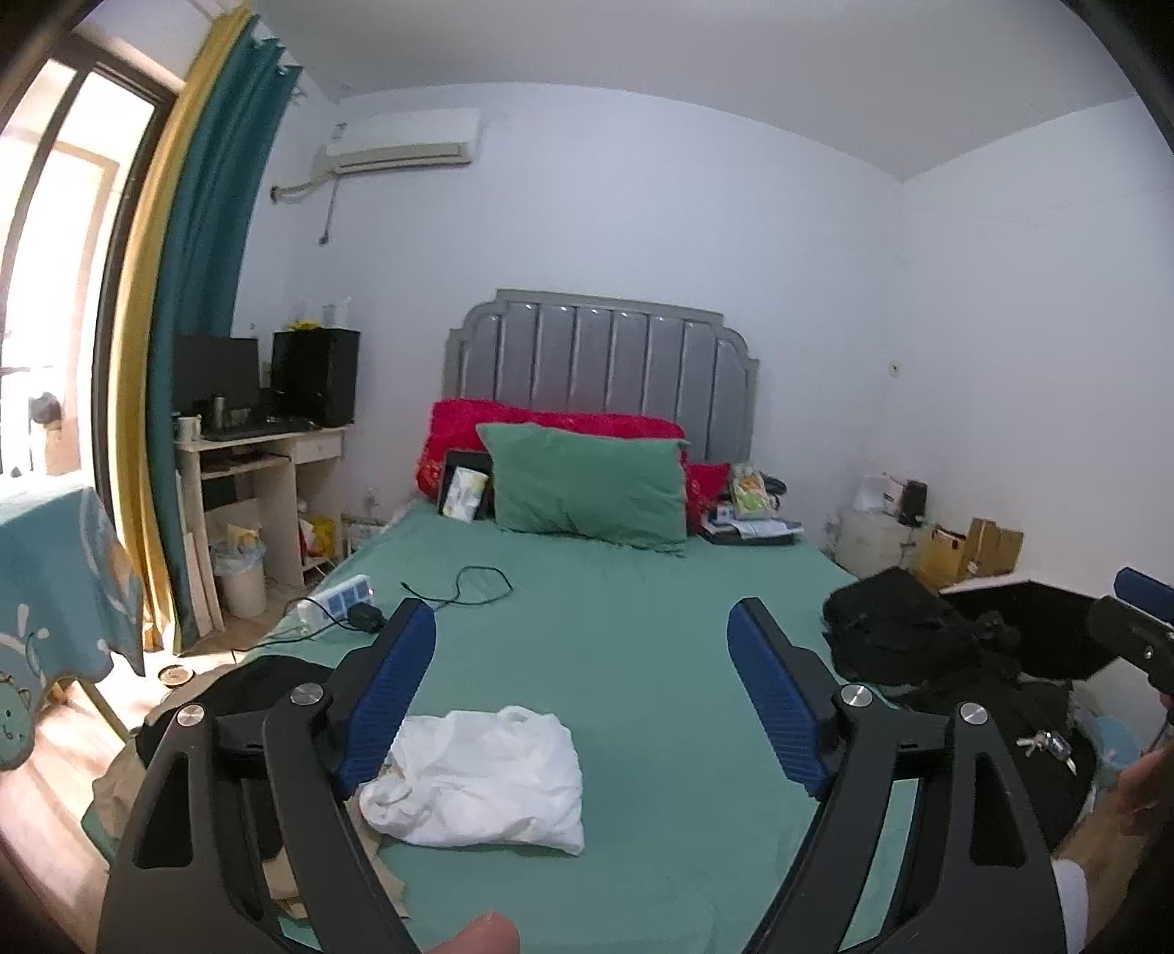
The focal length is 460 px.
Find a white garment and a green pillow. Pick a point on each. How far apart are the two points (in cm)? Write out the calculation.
White garment: at (462, 776), depth ~ 42.1 cm
Green pillow: at (556, 481), depth ~ 141.8 cm
Difference across the image ~ 33.7 cm
Depth difference = 141.8 - 42.1 = 99.7 cm
Distance = sqrt(difference across the image**2 + depth difference**2) = sqrt(33.7**2 + 99.7**2) = 105.2 cm
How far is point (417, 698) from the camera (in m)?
0.605
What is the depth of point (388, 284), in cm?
191.1
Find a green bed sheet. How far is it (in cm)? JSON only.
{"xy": [605, 637], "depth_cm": 86.0}
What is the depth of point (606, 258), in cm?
194.4
